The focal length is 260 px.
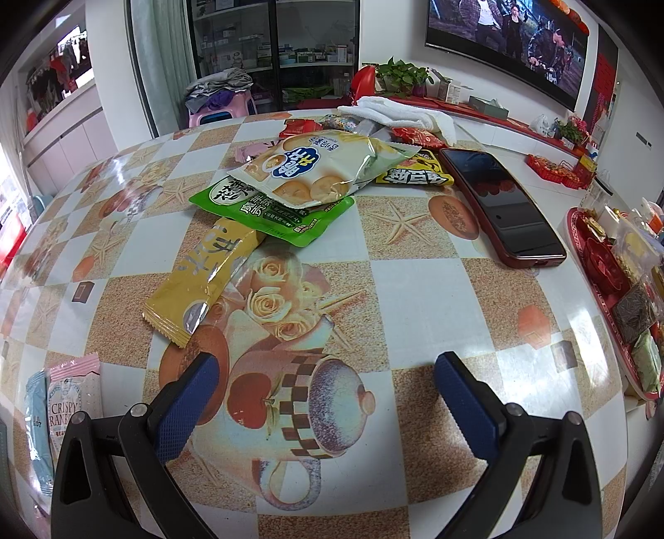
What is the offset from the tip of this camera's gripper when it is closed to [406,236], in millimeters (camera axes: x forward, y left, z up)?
(23, -49, 64)

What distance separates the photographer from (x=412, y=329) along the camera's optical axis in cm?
11.7

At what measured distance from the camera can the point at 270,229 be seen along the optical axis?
144 mm

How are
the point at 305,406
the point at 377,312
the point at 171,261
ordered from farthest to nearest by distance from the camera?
the point at 171,261
the point at 377,312
the point at 305,406

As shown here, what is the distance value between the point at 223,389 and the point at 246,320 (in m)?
0.036

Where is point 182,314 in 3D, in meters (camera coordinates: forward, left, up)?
(0.115, 0.074, -0.016)

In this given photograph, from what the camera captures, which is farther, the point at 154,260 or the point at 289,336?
the point at 154,260

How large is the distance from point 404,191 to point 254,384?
0.546 feet

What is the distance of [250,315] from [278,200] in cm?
7.3

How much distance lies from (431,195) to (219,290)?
16.6 centimetres

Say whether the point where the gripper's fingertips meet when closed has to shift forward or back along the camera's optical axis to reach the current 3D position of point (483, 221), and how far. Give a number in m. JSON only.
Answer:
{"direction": "forward", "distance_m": 0.026}

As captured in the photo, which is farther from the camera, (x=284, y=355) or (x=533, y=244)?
(x=533, y=244)

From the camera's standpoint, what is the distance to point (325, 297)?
0.422 feet

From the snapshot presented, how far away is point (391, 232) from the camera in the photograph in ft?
0.510

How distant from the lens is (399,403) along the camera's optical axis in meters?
0.097

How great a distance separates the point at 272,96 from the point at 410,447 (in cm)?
138.0

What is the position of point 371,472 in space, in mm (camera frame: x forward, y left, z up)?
(79, -17, -75)

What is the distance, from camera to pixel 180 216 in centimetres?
17.2

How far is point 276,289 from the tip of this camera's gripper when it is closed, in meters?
0.041

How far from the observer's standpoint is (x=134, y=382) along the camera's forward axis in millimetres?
97

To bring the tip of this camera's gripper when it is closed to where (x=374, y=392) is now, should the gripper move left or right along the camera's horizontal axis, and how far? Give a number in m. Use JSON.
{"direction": "right", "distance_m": 0.020}

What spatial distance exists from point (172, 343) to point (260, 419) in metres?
0.061

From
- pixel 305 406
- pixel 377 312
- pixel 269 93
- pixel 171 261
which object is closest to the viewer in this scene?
pixel 305 406

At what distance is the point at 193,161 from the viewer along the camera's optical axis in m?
0.230

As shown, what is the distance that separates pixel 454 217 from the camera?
0.166 metres

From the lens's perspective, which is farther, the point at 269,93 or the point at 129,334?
the point at 269,93

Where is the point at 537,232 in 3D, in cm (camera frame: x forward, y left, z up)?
(14.2, -15.9, 3.8)
